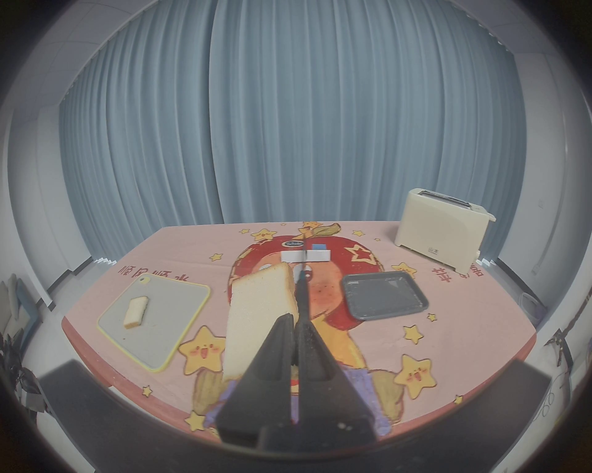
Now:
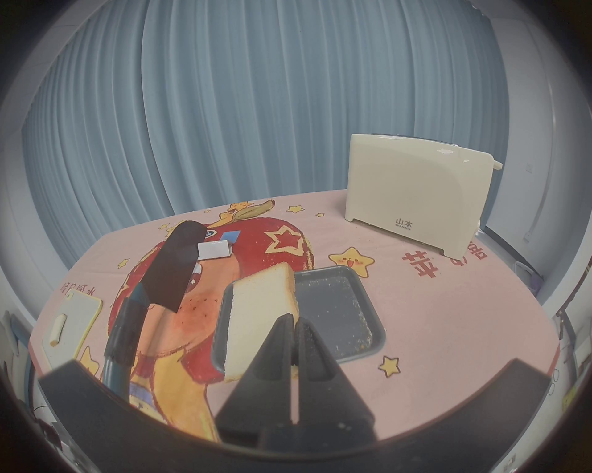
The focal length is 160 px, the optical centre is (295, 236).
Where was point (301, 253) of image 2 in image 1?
[374, 263]
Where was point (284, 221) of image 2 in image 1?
[355, 241]
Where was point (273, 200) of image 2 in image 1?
[337, 223]
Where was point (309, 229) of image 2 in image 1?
[373, 249]
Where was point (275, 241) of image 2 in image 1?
[355, 254]
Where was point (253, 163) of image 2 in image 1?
[303, 185]
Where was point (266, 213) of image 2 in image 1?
[338, 234]
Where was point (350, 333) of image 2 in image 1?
[412, 302]
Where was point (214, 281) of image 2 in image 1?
[326, 276]
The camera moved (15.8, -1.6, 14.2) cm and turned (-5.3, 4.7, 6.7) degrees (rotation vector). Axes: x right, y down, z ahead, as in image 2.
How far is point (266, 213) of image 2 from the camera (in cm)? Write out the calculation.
In image 1: (338, 234)
Lens distortion: small
Corrected for the turn = (338, 234) rotated by (5.3, -4.7, -6.7) degrees = (323, 215)
Shift in x = 323 - 266 = 57 px
Pixels from centre = 323 - 295 = 28 px
Depth = (focal length · move right - pixels from centre · move ahead) / shift = (160 · 15.8 - 28 · 14.2) / 57 = (2528 - 397.6) / 57 = 2130.4 / 57 = 37.4 cm
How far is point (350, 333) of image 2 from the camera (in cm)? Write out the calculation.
In image 1: (412, 302)
Lens distortion: too large to triangulate
Depth by eye ≈ 13.3 cm
